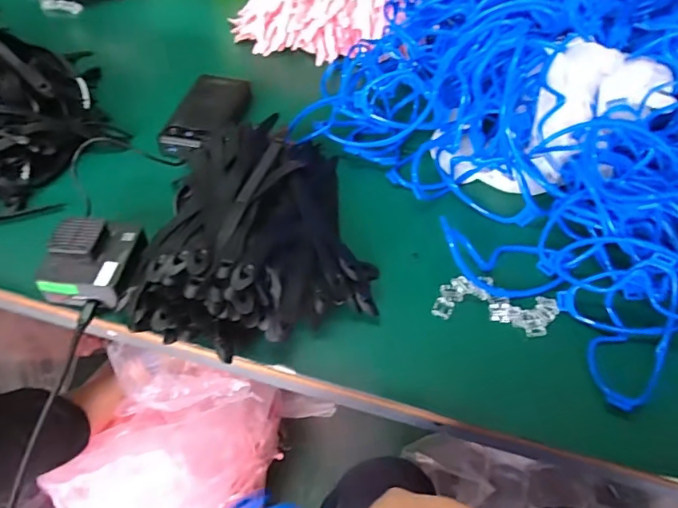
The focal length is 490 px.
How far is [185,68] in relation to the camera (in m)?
0.98

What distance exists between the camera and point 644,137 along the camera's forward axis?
518 millimetres

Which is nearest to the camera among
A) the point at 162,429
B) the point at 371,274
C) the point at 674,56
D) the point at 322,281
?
the point at 322,281

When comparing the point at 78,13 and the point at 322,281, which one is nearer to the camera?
the point at 322,281

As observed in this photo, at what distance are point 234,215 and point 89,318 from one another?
152 mm

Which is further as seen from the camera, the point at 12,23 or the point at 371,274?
the point at 12,23

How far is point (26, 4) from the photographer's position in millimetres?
816

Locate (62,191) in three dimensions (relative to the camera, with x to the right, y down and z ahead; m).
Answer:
(-0.290, -0.066, 0.515)

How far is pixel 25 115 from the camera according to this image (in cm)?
53.5

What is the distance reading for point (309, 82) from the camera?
0.79m

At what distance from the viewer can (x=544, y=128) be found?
1.845 ft

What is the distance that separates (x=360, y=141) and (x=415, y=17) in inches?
9.18

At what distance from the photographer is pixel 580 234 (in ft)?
1.73

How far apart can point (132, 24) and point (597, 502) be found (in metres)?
1.24

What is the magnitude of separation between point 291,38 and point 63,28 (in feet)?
1.35

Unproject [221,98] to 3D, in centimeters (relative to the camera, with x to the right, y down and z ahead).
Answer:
(-14.9, -19.8, 62.7)

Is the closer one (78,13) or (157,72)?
(78,13)

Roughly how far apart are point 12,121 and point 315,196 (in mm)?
338

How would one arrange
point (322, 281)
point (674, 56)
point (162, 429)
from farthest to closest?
1. point (162, 429)
2. point (674, 56)
3. point (322, 281)

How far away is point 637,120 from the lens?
20.38 inches

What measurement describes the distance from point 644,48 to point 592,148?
0.380 feet

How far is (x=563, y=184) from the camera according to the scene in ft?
1.85

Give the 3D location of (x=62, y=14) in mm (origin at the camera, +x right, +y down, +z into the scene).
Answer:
(-454, -394, 808)
